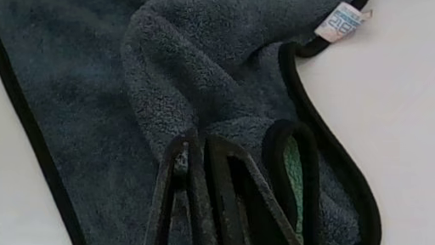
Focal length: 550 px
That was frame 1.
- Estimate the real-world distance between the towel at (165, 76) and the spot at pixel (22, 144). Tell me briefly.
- approx 93 mm
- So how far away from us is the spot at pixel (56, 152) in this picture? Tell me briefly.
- The camera is 296 mm from the spot at pixel (56, 152).
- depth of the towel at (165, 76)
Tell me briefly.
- It's about 290 mm away.
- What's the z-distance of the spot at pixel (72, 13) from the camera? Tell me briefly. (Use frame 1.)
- Estimated at 342 mm.
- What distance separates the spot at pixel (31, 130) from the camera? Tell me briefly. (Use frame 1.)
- The spot at pixel (31, 130) sits about 304 mm away.
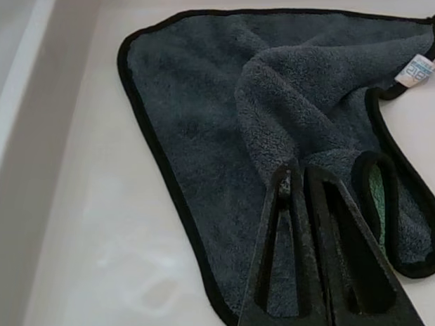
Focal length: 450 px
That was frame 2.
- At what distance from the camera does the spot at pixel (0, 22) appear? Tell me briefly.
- The camera is 413 mm from the spot at pixel (0, 22).
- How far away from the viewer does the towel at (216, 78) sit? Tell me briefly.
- Somewhere near 341 mm.
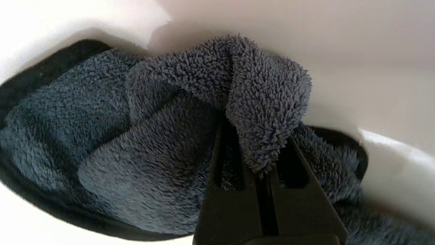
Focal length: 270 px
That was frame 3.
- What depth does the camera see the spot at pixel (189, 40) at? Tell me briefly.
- Estimated at 134 mm.
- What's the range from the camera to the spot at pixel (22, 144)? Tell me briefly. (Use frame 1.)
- I'd estimate 304 mm.
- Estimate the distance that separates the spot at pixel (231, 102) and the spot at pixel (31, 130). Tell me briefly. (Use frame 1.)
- 114 mm or so.
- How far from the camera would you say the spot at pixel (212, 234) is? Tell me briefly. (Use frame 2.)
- Close to 283 mm.
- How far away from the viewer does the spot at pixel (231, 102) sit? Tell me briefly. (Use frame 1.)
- The depth is 299 mm.
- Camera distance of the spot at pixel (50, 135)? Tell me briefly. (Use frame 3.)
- 140 mm from the camera.
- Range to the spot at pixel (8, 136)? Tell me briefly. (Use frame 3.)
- Depth: 140 mm.
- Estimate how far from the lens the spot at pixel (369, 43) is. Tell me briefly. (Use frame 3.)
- 129 mm or so.
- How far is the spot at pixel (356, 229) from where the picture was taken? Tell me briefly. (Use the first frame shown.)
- Maybe 276 mm.
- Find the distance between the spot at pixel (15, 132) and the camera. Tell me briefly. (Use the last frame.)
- About 140 mm.
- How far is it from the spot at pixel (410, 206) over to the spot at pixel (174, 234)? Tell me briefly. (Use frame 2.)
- Around 150 mm, point to point.
